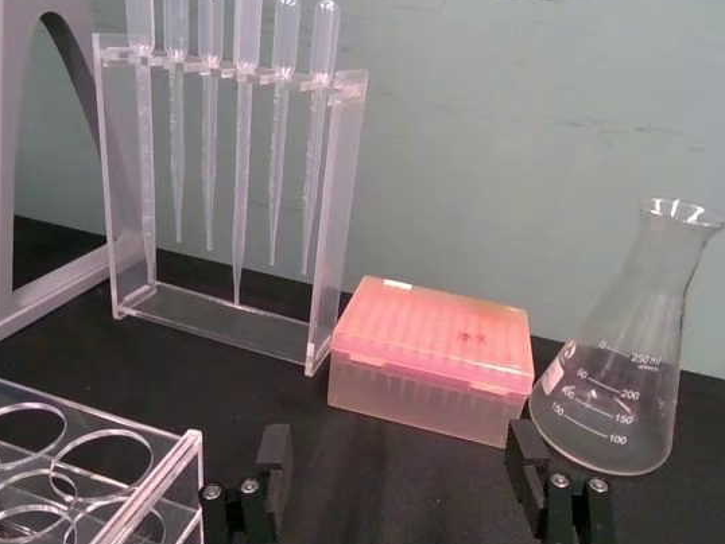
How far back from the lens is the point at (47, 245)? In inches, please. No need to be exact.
19 in
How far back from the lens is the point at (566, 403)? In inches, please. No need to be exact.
12 in
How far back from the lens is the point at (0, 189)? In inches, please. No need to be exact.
12 in
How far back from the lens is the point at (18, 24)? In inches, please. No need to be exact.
12 in
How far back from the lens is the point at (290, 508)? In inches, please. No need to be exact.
10 in
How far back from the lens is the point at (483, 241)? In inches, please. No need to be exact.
29 in
